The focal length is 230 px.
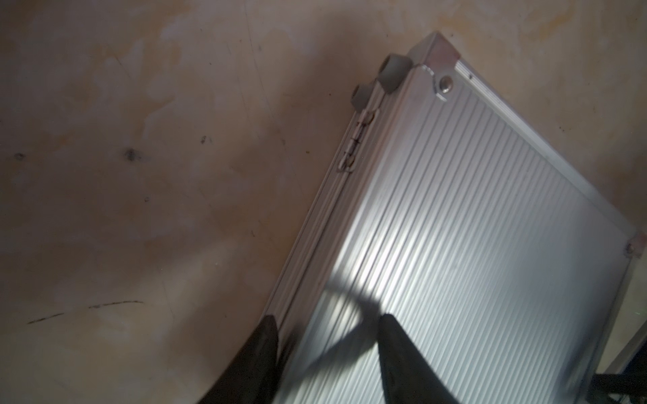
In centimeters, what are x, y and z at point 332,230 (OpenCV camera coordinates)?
(0.3, 1.2, 9.0)

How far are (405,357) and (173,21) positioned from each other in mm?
172

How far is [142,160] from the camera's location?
117 mm

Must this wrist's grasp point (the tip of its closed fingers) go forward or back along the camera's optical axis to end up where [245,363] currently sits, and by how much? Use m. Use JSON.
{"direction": "back", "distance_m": 0.028}

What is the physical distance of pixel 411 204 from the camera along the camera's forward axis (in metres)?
0.092

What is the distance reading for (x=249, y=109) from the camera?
129mm

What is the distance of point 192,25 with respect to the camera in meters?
0.118

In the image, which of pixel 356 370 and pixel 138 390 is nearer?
pixel 356 370

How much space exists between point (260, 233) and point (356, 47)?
12.5cm

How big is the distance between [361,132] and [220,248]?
99mm

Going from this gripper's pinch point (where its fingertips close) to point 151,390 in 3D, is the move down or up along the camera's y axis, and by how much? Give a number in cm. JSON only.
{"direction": "down", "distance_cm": 5.1}

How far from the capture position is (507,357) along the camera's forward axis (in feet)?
0.383

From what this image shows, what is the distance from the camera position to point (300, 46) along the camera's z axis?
13.4cm

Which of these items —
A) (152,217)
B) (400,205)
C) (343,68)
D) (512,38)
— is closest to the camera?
(400,205)

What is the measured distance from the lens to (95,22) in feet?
0.350

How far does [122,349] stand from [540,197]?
230 millimetres

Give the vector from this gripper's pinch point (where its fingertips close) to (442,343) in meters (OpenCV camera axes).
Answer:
(0.054, 0.011, 0.008)

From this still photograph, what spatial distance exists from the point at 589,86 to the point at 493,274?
0.766ft

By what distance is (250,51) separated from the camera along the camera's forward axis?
0.127m

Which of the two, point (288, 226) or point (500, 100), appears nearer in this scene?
point (500, 100)

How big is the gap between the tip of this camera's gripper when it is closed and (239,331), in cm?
7.2

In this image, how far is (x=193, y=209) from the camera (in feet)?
0.411

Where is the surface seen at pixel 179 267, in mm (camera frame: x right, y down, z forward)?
(-81, 36, 126)

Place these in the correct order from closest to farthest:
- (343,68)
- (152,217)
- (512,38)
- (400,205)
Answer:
(400,205) → (152,217) → (343,68) → (512,38)

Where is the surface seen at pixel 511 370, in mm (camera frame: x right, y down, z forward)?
(98, 85, 119)

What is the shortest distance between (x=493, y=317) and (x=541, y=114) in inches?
7.15
